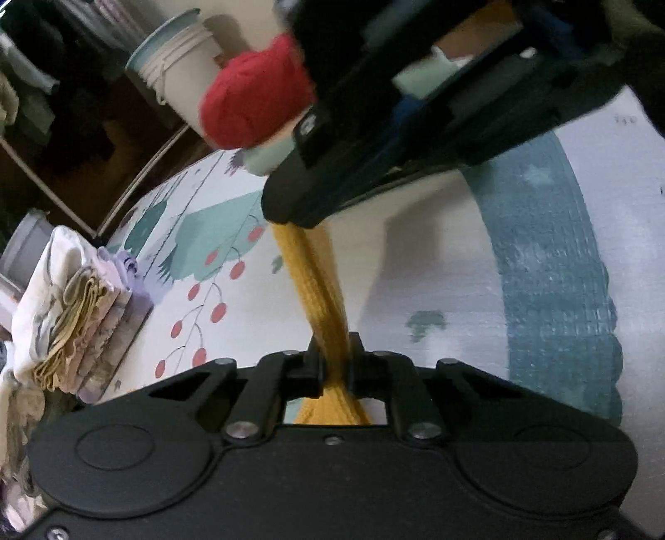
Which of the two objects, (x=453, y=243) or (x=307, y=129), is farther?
(x=453, y=243)

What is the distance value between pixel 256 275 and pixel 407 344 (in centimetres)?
18.3

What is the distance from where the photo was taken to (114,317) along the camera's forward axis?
14.04 inches

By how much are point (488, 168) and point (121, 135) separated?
1.548 metres

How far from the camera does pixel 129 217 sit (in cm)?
96.3

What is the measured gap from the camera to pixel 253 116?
0.718 feet

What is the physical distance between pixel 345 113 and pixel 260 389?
0.081 meters

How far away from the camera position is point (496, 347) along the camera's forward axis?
0.503 ft

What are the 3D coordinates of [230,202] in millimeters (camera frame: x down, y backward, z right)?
(-103, -469, -167)

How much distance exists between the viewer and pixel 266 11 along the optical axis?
0.897m

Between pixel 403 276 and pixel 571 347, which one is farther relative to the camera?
pixel 403 276

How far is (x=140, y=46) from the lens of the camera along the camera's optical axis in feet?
2.233

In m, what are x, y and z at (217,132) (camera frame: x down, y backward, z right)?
(-0.111, -0.226, -0.096)

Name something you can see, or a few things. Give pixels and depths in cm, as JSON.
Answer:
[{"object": "pale bucket", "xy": [179, 79], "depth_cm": 87.0}, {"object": "printed mat", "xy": [437, 258], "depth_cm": 21.1}, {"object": "mustard-yellow ribbed garment", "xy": [320, 290], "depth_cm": 11.5}]

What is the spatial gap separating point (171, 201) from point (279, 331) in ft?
2.062

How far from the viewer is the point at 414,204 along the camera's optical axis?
0.831 ft

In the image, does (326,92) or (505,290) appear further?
(505,290)

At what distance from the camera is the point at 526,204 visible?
192 millimetres
